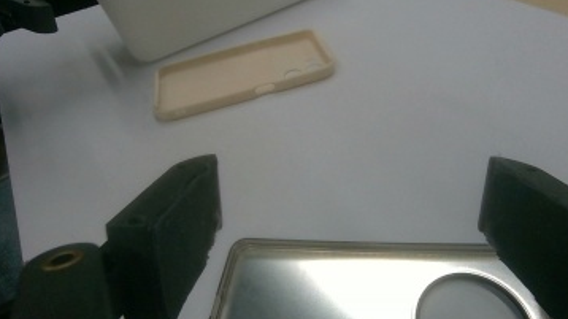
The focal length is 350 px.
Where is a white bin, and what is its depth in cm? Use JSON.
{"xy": [172, 2], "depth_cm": 33.9}
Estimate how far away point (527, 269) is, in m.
0.079
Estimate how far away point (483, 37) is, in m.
0.338
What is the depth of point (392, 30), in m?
0.363
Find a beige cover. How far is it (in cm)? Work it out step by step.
Pixel: (203, 83)
Edge pixels: (156, 96), (328, 50)
Size in the image = sqrt((328 - 156)^2 + (96 - 50)^2) = 178 px
Real size ≈ 17.0 cm
Depth = focal length * real size / size in the image = 350 * 17.0 / 178 = 33.4 cm
